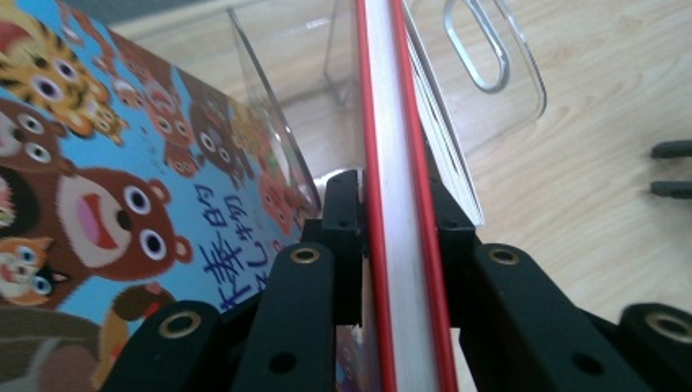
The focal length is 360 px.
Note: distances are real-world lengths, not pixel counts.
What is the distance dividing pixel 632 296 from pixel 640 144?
0.175 m

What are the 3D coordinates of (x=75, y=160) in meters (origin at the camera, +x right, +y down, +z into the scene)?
(-0.090, -0.012, 0.117)

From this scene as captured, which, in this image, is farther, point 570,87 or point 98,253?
point 570,87

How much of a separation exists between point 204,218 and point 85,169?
6.0 centimetres

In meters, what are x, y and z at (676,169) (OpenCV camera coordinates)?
(0.384, -0.032, 0.409)

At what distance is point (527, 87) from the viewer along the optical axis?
0.770 ft

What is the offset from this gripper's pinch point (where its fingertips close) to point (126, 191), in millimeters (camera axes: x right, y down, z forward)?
(-92, -4, 20)

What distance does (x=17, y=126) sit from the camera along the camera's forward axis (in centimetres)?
10.4

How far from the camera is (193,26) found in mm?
228

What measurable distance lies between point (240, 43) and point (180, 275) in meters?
0.171

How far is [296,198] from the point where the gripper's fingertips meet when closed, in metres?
0.219

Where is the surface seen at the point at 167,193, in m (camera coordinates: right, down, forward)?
(-0.078, -0.001, 0.154)

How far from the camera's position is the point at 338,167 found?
1.138 ft

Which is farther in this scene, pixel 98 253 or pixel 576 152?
pixel 576 152

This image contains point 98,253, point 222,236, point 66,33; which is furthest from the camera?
point 222,236

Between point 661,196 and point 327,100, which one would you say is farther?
point 661,196

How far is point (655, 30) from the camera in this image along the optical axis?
44.7 cm

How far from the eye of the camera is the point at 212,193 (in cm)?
19.0

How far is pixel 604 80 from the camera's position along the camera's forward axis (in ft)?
1.373

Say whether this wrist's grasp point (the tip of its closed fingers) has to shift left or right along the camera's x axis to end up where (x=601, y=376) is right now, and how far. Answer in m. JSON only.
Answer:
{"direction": "right", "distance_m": 0.023}

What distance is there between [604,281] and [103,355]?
1.418 feet

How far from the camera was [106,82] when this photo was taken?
149 mm

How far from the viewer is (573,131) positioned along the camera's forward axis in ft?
1.303

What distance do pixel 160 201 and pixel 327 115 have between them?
0.761 ft

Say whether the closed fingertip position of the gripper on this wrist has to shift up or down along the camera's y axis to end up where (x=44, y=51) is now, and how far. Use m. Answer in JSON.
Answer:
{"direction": "up", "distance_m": 0.054}

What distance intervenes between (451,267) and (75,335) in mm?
98

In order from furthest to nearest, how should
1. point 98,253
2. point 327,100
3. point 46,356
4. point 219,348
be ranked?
point 327,100 > point 98,253 > point 46,356 > point 219,348
